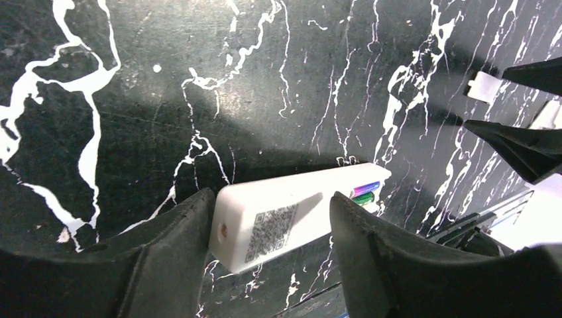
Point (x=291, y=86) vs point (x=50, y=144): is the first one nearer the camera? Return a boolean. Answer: False
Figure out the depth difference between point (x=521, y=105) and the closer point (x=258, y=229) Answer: Roughly 9.4 inches farther from the camera.
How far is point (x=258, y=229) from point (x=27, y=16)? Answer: Just about 4.4 inches.
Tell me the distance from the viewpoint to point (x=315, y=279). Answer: Looks like 10.4 inches.
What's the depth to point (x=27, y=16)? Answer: 3.5 inches or so.
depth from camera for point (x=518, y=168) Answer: Estimated at 10.6 inches.
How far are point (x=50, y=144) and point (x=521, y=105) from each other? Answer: Roughly 19.2 inches.
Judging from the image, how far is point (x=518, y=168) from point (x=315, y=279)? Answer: Somewhere around 8.6 inches.
